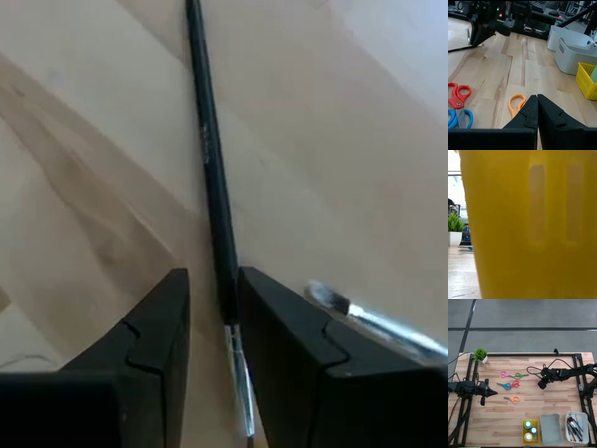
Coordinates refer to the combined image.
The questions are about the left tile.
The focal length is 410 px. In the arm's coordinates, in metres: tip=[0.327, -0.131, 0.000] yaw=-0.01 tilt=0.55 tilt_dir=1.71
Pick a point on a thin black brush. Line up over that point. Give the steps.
Thin black brush: at (209, 148)
Where the gripper would land: (222, 294)
Error right in the picture ≈ -0.003 m
Error up in the picture ≈ 0.043 m
Picture right, in the arm's axes = (cos(yaw), sin(yaw)) = (cos(-0.01), sin(-0.01)) = (1.000, -0.010)
Picture up, in the arm's axes = (-sin(yaw), cos(yaw)) = (0.010, 1.000)
Move = error right * picture right + error up * picture up = -0.003 * (1.000, -0.010) + 0.043 * (0.010, 1.000) = (-0.003, 0.043) m
Goal = tip + move = (0.327, -0.131) + (-0.003, 0.043) = (0.324, -0.088) m
Distance to move = sqrt((-0.003)^2 + 0.043^2) = 0.043 m
Lined up already (within 0.02 m)? 0.043 >= 0.02, so no
